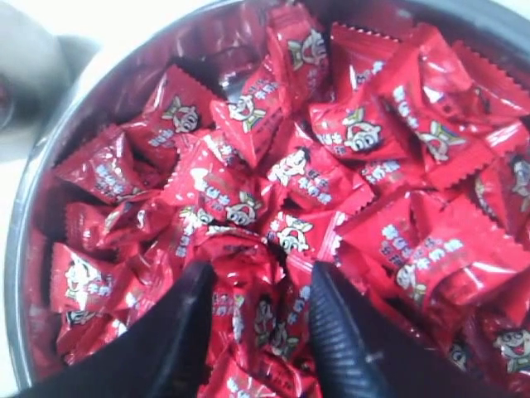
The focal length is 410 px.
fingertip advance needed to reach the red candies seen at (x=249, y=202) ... 3 centimetres
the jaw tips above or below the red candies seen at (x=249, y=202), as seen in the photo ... below
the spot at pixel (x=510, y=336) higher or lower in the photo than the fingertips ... lower
